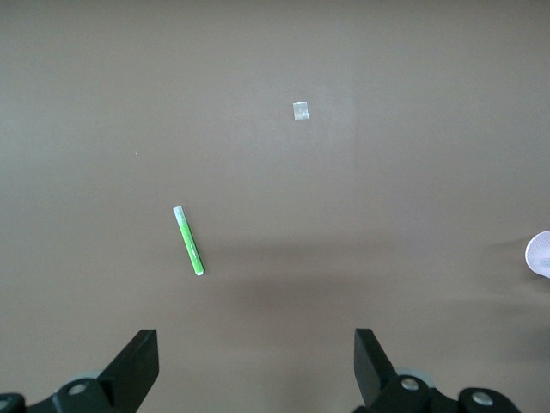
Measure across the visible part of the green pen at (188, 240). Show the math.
Physical span ~ 13.1 cm
Edge pixels: (177, 206), (200, 274)
Apparent span = sqrt((200 - 177)**2 + (274 - 206)**2) = 72 px
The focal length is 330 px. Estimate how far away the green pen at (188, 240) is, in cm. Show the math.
Depth = focal length * physical span / apparent span = 330 * 13.1 / 72 = 60.0 cm
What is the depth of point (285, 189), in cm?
58.4
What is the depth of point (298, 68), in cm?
55.1
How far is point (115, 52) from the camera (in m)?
0.561
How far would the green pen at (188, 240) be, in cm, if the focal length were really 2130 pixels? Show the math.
Depth = focal length * physical span / apparent span = 2130 * 13.1 / 72 = 387.5 cm
